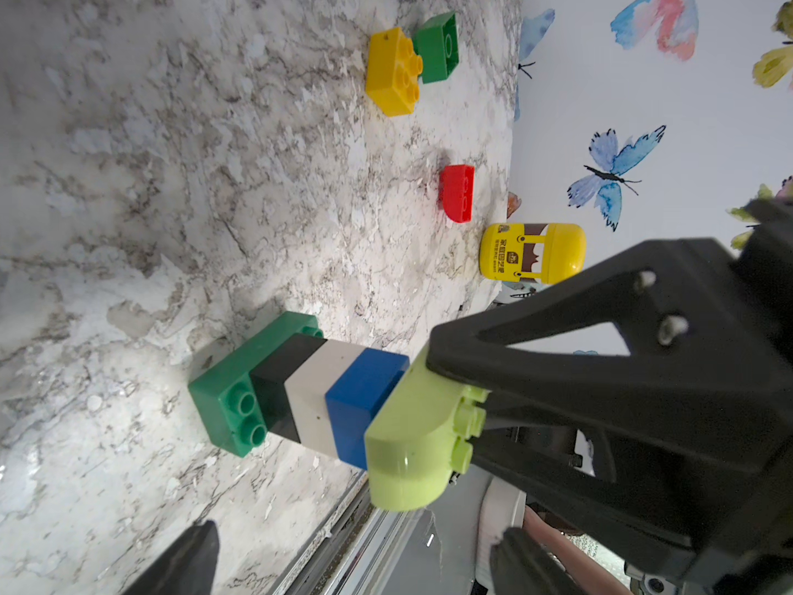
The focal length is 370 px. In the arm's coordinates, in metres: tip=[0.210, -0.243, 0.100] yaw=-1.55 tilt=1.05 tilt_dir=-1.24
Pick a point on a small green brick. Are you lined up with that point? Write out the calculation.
Small green brick: pixel (223, 391)
Going straight down, the gripper lands at: (152, 449)
Error right in the picture ≈ 0.018 m
Error up in the picture ≈ 0.020 m
Picture right, in the arm's axes = (cos(yaw), sin(yaw)) = (cos(-1.55), sin(-1.55)) = (0.021, -1.000)
Picture up, in the arm's axes = (-sin(yaw), cos(yaw)) = (1.000, 0.021)
Move = error right × picture right + error up × picture up = 0.018 × (0.021, -1.000) + 0.020 × (1.000, 0.021) = (0.020, -0.018) m
Goal = tip + move = (0.210, -0.243) + (0.020, -0.018) = (0.230, -0.261) m
Distance to move = √(0.020² + (-0.018)²) = 0.027 m
Lined up (within 0.02 m)? 0.027 ≥ 0.02, so no
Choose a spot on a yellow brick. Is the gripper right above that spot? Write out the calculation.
Yellow brick: pixel (396, 66)
Going straight down, the gripper lands at: (152, 449)
Error right in the picture ≈ 0.149 m
Error up in the picture ≈ 0.167 m
Picture right, in the arm's axes = (cos(yaw), sin(yaw)) = (cos(-1.55), sin(-1.55)) = (0.021, -1.000)
Picture up, in the arm's axes = (-sin(yaw), cos(yaw)) = (1.000, 0.021)
Move = error right × picture right + error up × picture up = 0.149 × (0.021, -1.000) + 0.167 × (1.000, 0.021) = (0.170, -0.145) m
Goal = tip + move = (0.210, -0.243) + (0.170, -0.145) = (0.380, -0.388) m
Distance to move = √(0.170² + (-0.145)²) = 0.223 m
Lined up (within 0.02 m)? 0.223 ≥ 0.02, so no
